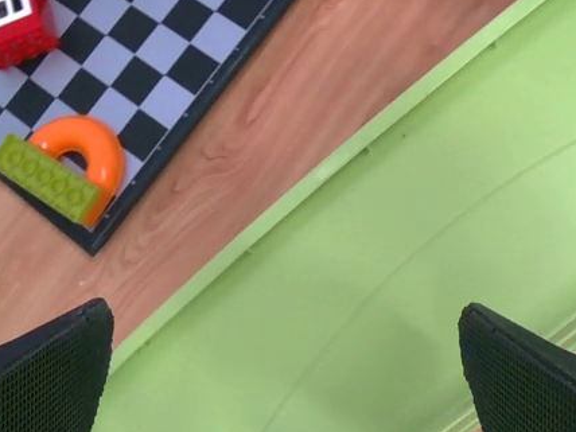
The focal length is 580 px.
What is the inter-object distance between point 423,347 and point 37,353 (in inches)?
4.46

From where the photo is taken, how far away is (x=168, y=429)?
18.8 centimetres

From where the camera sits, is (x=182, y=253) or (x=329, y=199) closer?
(x=329, y=199)

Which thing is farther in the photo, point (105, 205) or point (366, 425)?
point (105, 205)

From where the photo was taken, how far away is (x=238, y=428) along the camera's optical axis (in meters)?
0.183

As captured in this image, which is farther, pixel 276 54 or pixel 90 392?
pixel 276 54

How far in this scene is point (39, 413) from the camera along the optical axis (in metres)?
0.104

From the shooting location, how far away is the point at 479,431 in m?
0.418

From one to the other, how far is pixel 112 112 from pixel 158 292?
0.524ft

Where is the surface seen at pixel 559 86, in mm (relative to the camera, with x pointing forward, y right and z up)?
(177, 82, 39)

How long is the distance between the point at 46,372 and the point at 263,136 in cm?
40.2

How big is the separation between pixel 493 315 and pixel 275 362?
0.076 meters

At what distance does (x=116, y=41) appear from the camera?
517mm

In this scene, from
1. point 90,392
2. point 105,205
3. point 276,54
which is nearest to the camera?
point 90,392

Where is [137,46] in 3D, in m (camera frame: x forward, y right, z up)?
(0.512, -0.131, 0.148)

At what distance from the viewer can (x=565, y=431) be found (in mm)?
90

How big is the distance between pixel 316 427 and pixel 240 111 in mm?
367

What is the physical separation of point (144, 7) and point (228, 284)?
1.334 ft

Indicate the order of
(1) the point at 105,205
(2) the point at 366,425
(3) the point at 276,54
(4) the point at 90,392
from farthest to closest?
(3) the point at 276,54 > (1) the point at 105,205 > (2) the point at 366,425 > (4) the point at 90,392

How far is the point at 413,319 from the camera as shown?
0.177m

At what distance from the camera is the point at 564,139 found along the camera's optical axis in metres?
0.175

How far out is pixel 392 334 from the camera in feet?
0.580

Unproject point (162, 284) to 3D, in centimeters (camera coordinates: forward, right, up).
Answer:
(48.1, -10.5, -5.7)
